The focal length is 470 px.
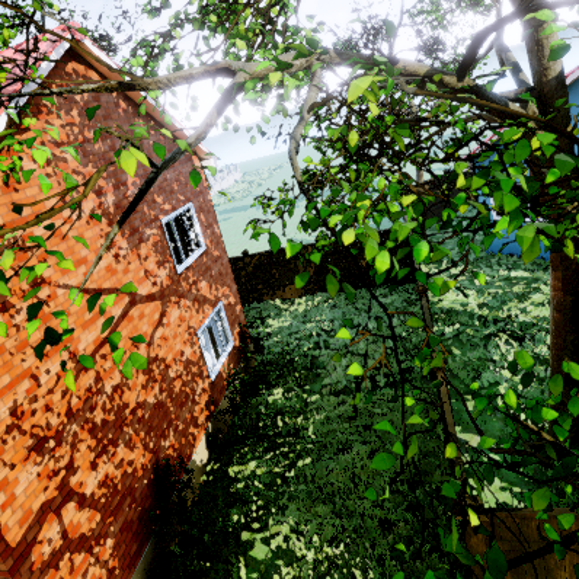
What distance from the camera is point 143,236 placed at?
31.9 feet

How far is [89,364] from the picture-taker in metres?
2.76

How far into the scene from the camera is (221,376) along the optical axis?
12.8m

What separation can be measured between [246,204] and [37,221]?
151 feet

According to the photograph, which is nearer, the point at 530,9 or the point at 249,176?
the point at 530,9

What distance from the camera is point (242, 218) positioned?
131 ft

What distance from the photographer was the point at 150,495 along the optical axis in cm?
885

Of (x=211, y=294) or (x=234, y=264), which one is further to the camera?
(x=234, y=264)

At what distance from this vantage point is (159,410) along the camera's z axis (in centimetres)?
950

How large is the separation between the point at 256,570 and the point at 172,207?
781 centimetres

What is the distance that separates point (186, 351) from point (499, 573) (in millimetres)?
9361

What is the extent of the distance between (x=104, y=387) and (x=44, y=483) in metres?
1.83

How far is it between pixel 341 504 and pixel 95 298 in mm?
8183

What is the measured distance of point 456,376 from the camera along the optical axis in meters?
12.9

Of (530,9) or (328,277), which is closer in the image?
(328,277)

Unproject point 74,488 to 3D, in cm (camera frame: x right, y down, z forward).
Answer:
(-327, 300, 694)

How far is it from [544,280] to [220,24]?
14.4m

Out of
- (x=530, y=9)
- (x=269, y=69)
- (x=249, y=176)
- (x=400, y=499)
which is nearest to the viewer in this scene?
(x=269, y=69)

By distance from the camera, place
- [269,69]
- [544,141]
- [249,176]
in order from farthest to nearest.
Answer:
[249,176] > [269,69] > [544,141]

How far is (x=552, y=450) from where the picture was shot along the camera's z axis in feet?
11.9

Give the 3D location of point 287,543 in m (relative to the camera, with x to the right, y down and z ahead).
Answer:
(-0.12, 4.65, 9.11)

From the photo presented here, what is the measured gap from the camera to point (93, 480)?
7.37 meters

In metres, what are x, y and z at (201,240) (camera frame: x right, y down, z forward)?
(-2.49, -1.37, 12.67)
